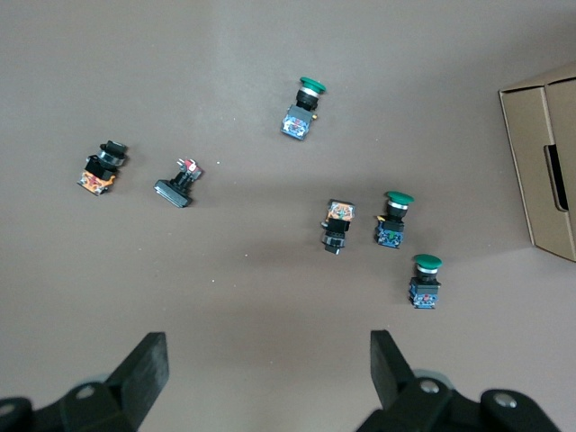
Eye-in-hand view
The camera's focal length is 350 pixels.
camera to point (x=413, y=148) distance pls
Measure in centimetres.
50.3 cm.

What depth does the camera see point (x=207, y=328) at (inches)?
22.2 in.

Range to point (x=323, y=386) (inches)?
23.1 in.

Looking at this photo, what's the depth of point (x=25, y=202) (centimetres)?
51.7 cm.

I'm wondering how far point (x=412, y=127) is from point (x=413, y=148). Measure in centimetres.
3.1 cm.

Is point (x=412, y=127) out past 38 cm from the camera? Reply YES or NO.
YES.

